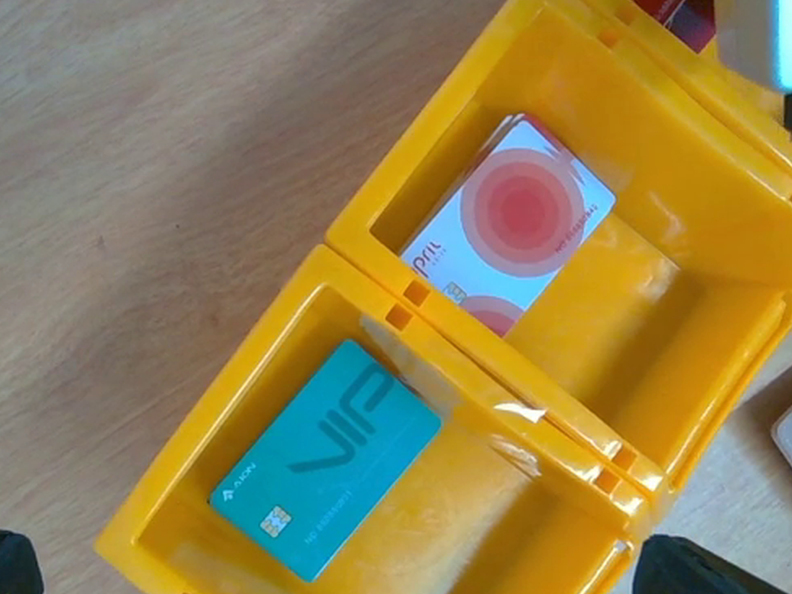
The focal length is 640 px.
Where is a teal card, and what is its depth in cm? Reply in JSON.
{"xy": [353, 430], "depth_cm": 25.9}
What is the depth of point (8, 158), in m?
0.267
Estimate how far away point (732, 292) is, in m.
0.276
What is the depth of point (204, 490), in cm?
26.2
